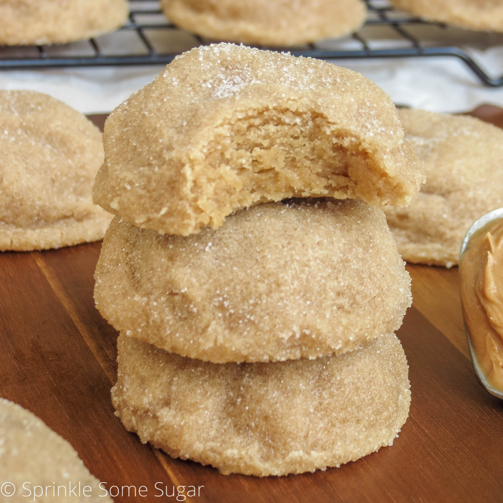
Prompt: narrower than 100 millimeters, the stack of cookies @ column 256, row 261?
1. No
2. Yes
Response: 2

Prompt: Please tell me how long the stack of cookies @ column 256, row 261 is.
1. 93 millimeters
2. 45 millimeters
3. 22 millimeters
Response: 1

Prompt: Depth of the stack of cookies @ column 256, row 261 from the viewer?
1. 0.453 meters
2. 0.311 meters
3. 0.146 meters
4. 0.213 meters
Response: 4

